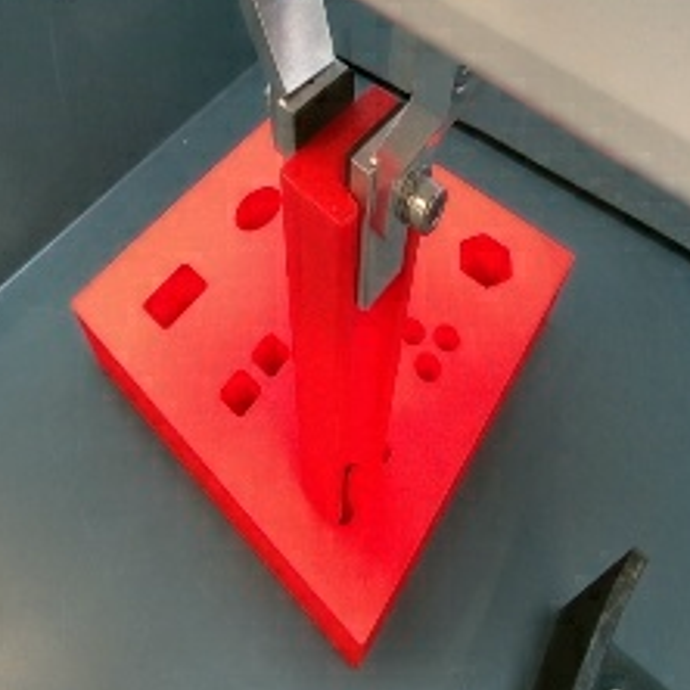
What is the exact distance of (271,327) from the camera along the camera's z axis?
0.283m

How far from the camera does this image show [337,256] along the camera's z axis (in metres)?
0.126

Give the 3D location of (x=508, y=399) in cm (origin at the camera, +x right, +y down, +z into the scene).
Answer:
(10.7, 2.7, 32.5)

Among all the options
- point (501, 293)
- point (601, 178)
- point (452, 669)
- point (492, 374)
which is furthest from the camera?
point (601, 178)

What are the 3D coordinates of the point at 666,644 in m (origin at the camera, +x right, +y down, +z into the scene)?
(0.168, 0.118, 0.261)

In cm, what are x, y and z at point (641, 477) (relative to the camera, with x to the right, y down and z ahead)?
(18.1, 6.1, 30.4)

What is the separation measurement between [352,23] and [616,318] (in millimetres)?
308

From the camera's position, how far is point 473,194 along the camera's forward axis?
0.341 m

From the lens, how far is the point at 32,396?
312 millimetres

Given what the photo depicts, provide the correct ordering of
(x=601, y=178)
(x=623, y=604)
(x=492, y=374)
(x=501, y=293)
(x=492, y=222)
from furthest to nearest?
(x=601, y=178)
(x=492, y=222)
(x=501, y=293)
(x=492, y=374)
(x=623, y=604)

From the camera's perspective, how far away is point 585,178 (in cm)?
40.8

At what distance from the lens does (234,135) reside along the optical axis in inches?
17.46

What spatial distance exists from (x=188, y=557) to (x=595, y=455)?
0.251 meters

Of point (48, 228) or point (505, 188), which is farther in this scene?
point (505, 188)

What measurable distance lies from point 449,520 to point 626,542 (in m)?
0.101

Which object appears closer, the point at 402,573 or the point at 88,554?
the point at 402,573

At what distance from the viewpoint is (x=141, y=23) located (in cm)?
38.9

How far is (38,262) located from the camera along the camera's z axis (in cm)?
36.7

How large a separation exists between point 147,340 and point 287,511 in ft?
0.378

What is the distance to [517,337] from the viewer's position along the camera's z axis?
0.942 ft

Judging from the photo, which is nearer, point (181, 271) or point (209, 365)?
point (209, 365)

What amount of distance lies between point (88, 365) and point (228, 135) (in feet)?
0.682

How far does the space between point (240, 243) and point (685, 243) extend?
1.105ft
